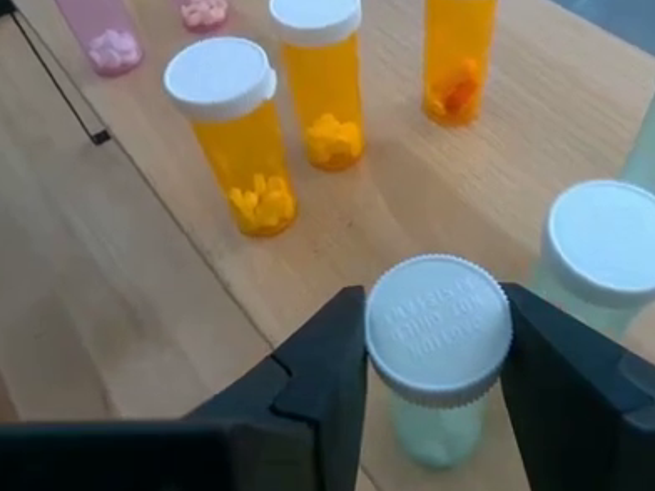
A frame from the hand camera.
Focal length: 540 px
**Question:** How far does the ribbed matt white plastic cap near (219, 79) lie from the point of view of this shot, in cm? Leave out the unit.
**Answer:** 13.4

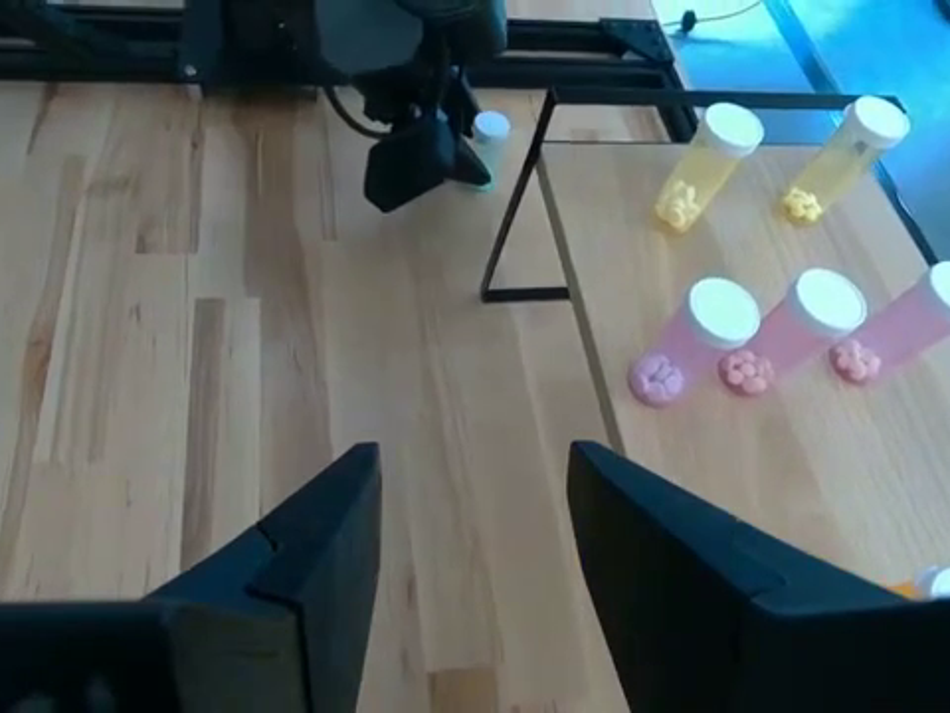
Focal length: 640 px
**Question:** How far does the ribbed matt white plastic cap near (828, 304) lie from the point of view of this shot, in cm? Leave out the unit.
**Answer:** 23.2

